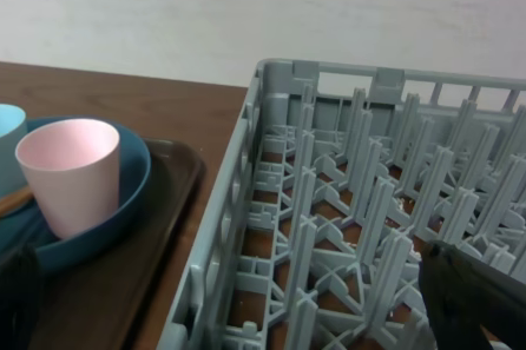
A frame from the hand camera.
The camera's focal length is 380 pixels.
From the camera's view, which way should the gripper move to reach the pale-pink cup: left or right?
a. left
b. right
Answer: a
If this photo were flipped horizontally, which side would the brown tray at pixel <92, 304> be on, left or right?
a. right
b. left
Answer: a
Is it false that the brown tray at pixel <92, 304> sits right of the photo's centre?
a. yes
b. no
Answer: a
